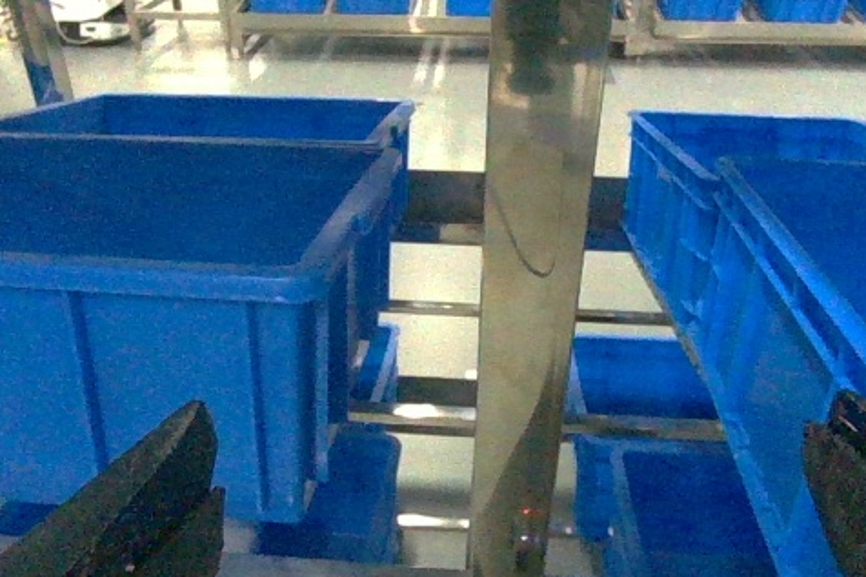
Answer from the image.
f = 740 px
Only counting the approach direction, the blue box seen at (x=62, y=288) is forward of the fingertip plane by 24.8 centimetres.
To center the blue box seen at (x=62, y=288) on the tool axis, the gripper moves 21.4 centimetres to the left and 14.7 centimetres down.
